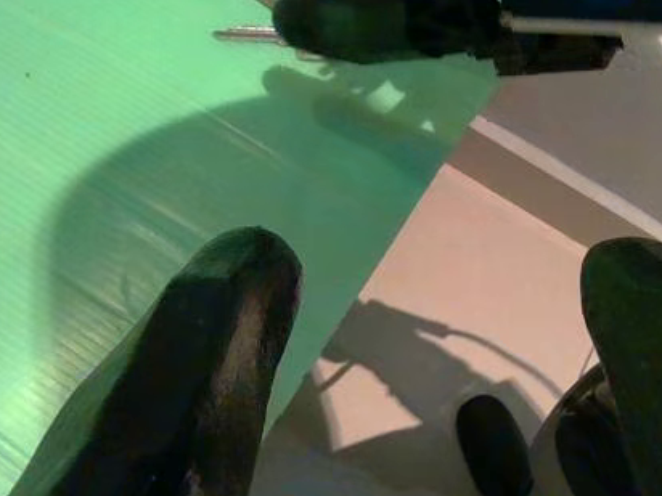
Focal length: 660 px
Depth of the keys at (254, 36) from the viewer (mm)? ~257 mm.
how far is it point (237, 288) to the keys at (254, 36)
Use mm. ~198 mm.
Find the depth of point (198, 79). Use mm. ~248 mm.
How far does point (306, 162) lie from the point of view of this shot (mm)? ~238 mm.
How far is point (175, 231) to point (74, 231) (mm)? ~31 mm.
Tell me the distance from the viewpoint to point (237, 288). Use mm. ~81 mm.
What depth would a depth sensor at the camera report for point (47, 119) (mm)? ~235 mm.
